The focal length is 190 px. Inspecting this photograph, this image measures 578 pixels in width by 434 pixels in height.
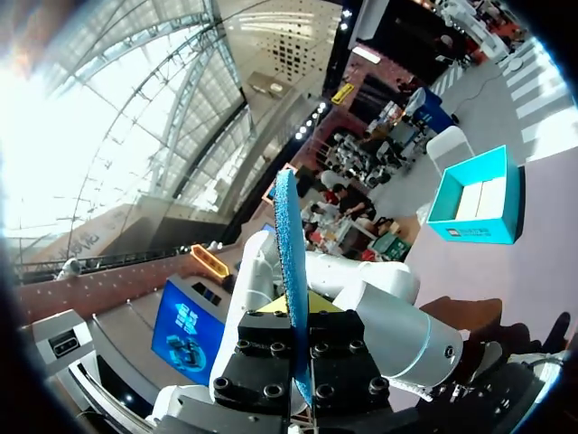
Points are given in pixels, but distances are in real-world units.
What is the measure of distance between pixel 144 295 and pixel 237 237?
16.793ft

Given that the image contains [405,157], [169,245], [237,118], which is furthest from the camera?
[237,118]

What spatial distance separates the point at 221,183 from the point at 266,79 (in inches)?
152.27

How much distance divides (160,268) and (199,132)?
3628 mm

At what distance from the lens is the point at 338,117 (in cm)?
563.9

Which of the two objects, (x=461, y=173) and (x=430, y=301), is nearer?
(x=430, y=301)

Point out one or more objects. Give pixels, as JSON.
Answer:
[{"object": "insole", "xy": [290, 262]}]

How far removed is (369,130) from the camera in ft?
15.720

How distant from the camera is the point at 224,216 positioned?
662.2 cm

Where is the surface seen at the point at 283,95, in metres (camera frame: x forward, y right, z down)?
(5.258, -0.613, -4.189)

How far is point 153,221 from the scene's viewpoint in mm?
3971

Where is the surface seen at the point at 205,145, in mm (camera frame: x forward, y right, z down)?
(4740, -2818, -2265)

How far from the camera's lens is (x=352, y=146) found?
426.7 cm

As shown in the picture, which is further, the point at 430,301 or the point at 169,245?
the point at 169,245

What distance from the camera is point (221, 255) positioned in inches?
238.31

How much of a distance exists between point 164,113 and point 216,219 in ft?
13.569

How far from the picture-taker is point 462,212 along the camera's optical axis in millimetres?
601

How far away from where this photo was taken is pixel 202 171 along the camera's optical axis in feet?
16.645
